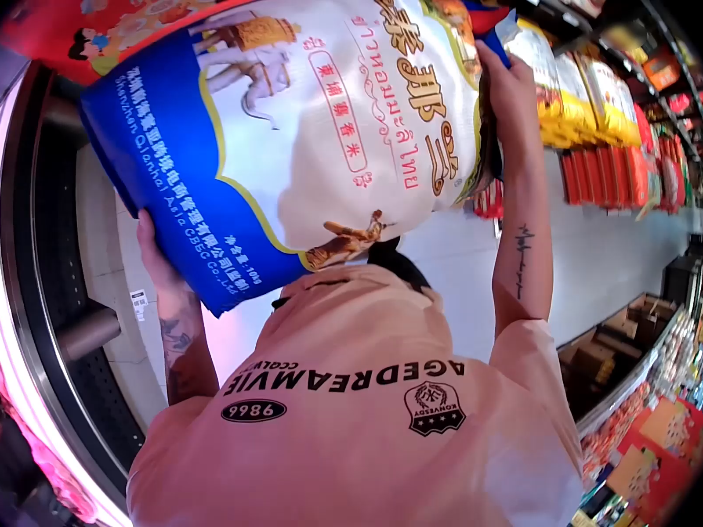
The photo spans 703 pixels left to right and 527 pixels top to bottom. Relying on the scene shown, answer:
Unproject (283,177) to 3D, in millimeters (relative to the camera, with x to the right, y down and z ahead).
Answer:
(-52, -67, 197)

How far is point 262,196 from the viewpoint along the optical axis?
200 mm

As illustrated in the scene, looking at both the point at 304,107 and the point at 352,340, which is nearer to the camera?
the point at 304,107

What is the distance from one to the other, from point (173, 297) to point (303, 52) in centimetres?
27.5

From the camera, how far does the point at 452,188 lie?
272 millimetres

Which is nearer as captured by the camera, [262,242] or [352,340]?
[262,242]

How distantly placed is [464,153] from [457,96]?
6.2 centimetres

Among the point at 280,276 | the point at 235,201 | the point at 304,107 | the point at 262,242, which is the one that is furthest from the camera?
the point at 280,276

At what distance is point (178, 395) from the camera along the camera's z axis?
28.2 cm

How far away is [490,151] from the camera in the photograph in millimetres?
272

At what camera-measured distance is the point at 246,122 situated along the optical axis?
166 millimetres

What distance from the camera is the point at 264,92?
0.160 metres

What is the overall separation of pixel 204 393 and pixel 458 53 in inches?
19.61

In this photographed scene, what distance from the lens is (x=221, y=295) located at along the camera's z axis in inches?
10.02

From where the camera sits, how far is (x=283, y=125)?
0.576ft

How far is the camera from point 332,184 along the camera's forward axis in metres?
0.213

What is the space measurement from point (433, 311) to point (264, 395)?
34.6 cm

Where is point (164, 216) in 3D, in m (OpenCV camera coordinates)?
(-0.157, -0.041, 0.186)

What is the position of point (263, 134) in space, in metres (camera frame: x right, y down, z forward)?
(-0.063, -0.095, 0.175)

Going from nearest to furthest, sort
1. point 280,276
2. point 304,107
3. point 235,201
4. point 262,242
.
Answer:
1. point 304,107
2. point 235,201
3. point 262,242
4. point 280,276

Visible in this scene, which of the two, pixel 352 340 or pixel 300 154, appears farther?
pixel 352 340

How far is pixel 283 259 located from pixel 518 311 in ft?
0.961

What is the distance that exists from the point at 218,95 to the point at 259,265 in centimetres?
15.3
